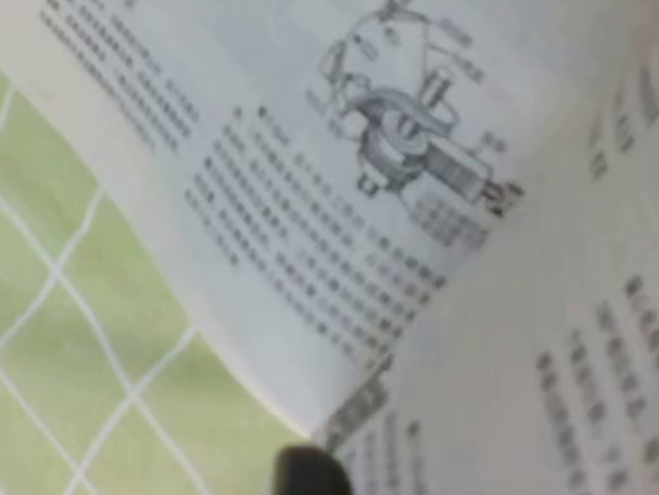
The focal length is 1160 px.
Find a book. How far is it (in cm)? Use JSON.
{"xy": [405, 27], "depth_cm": 24.6}
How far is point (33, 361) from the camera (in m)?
0.368
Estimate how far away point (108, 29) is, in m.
0.317
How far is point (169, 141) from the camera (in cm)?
30.3
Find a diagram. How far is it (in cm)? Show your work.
Pixel: (387, 79)
Opposite edges: (333, 131), (457, 72)
Apparent size = √((457 − 333)² + (131 − 72)²) = 137 px
Real size ≈ 3.1 cm
Distance = focal length × real size / apparent size = 1160 × 3.1 / 137 = 26.2 cm
